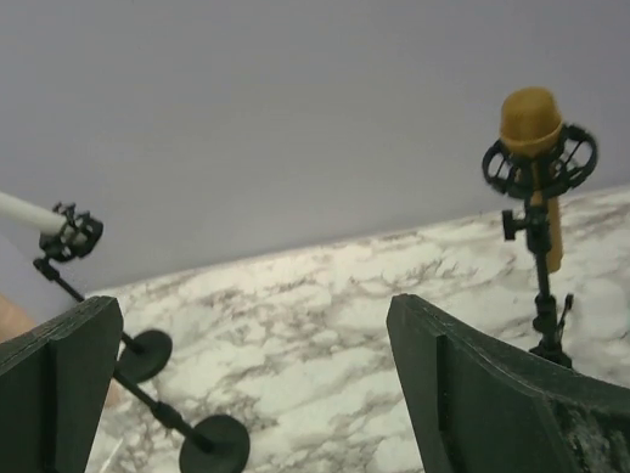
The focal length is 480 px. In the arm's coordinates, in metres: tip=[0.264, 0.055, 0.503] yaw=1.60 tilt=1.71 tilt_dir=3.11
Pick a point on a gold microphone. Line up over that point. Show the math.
Gold microphone: pixel (533, 130)
Where the gripper would land: below the image
Gap right in the image: about 0.176 m
Gap up in the image: about 0.263 m
Image right, in the arm's axes = (cos(yaw), sin(yaw)) = (cos(1.60), sin(1.60)) = (-0.029, 1.000)
Image up, in the arm's axes = (-sin(yaw), cos(yaw)) = (-1.000, -0.029)
Move = gap right * image right + gap up * image up = 0.176 * (-0.029, 1.000) + 0.263 * (-1.000, -0.029) = (-0.268, 0.168) m
Target = tip + move = (0.264, 0.055) + (-0.268, 0.168) = (-0.004, 0.223) m
Distance to move = sqrt((-0.268)^2 + 0.168^2) = 0.316 m
Already lined up (within 0.02 m)? 0.316 >= 0.02, so no
